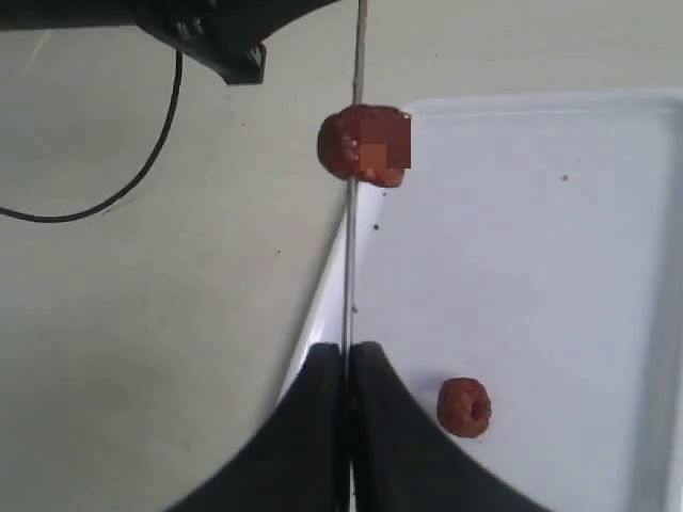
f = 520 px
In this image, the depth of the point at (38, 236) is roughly 513 millimetres.
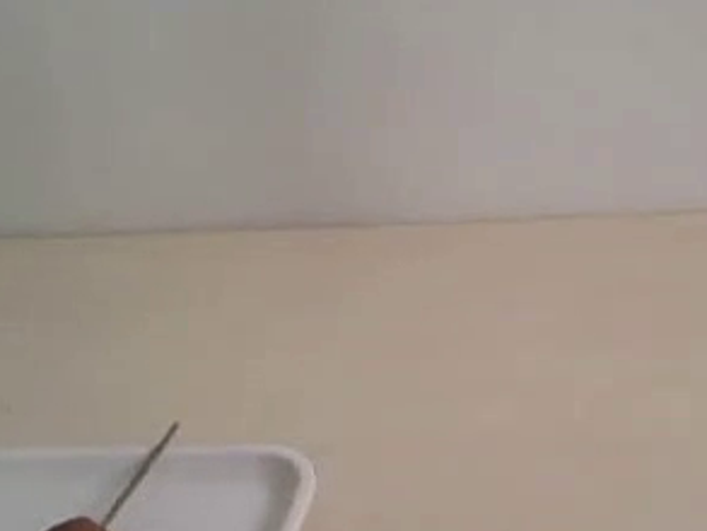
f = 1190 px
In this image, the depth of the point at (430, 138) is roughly 664 millimetres.
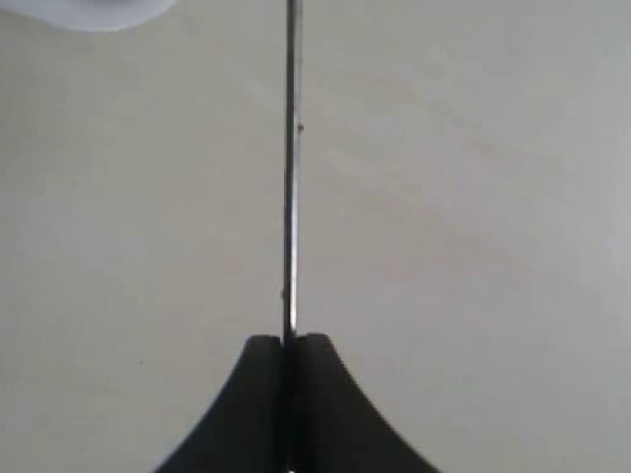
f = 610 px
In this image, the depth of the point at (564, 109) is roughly 185 millimetres.
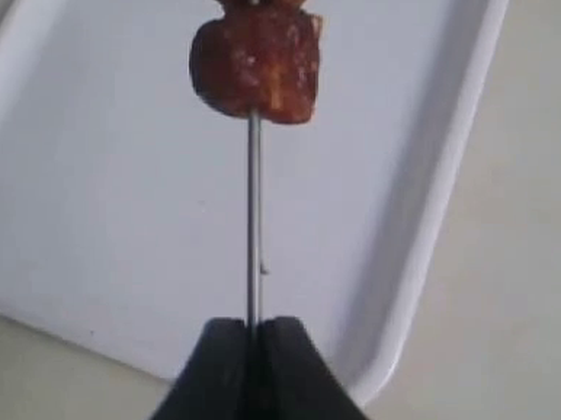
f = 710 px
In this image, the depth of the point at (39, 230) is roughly 260 millimetres.
